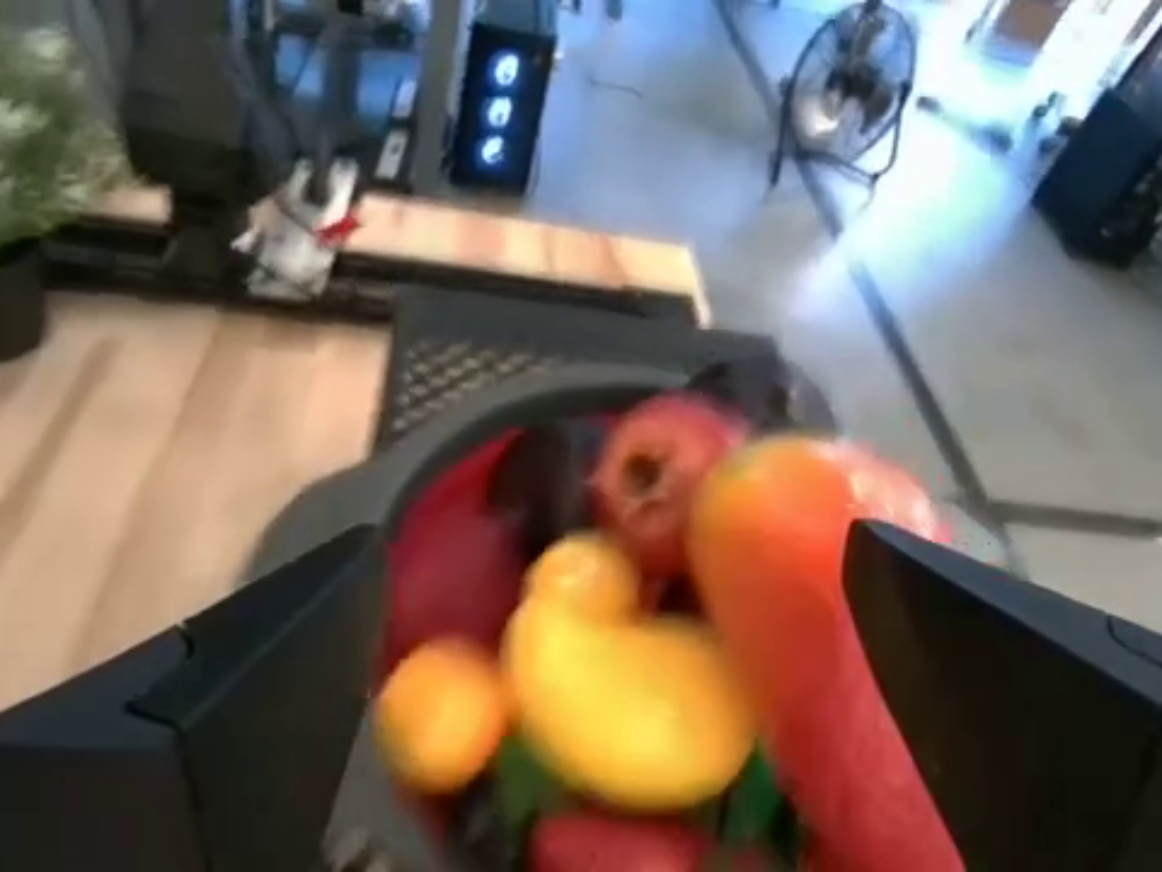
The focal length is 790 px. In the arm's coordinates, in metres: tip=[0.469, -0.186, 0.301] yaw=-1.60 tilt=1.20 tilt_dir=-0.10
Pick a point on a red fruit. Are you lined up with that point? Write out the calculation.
Red fruit: at (674, 434)
Going straight down, the gripper lands at: (526, 830)
Offset right in the picture ≈ 0.025 m
Offset up in the picture ≈ 0.075 m
Picture right, in the arm's axes = (cos(yaw), sin(yaw)) = (cos(-1.60), sin(-1.60)) = (-0.029, -1.000)
Picture up, in the arm's axes = (-sin(yaw), cos(yaw)) = (1.000, -0.029)
Move = offset right × picture right + offset up × picture up = 0.025 × (-0.029, -1.000) + 0.075 × (1.000, -0.029) = (0.074, -0.027) m
Goal = tip + move = (0.469, -0.186) + (0.074, -0.027) = (0.543, -0.213) m
Length of the move = √(0.074² + (-0.027)²) = 0.079 m
Lined up (within 0.02 m)? 0.079 ≥ 0.02, so no
